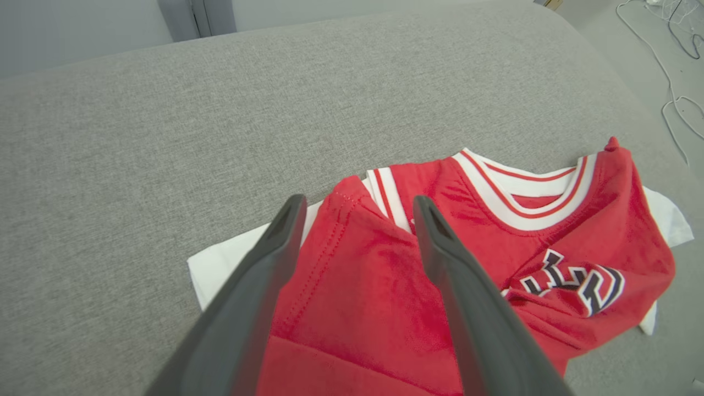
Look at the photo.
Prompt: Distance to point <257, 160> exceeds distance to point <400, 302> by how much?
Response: About 0.05 m further away.

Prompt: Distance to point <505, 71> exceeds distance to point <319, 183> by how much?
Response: About 0.11 m further away.

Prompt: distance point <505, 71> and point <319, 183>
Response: About 0.25 m.

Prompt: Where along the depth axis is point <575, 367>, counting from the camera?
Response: It's 0.18 m away.

